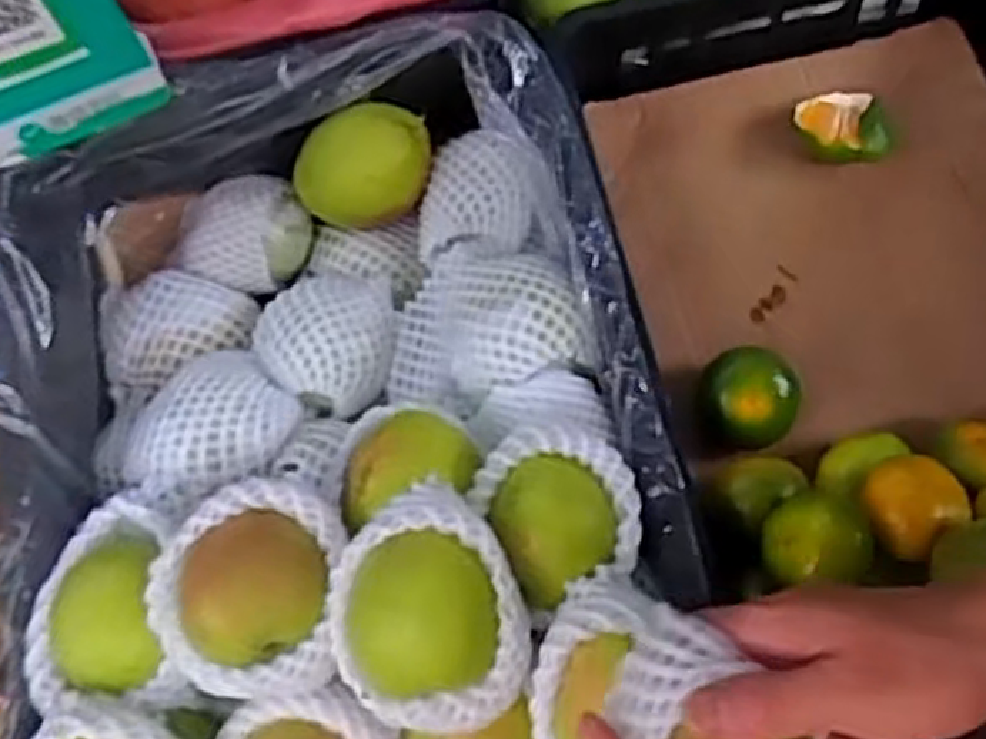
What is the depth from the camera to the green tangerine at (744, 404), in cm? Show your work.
Opposite edges: (750, 346), (750, 450)
Physical size across the view: about 6.4 cm
Apparent size = 450 - 346 = 104 px
Focal length: about 1070 px
Distance = focal length * physical size / apparent size = 1070 * 6.4 / 104 = 65.8 cm
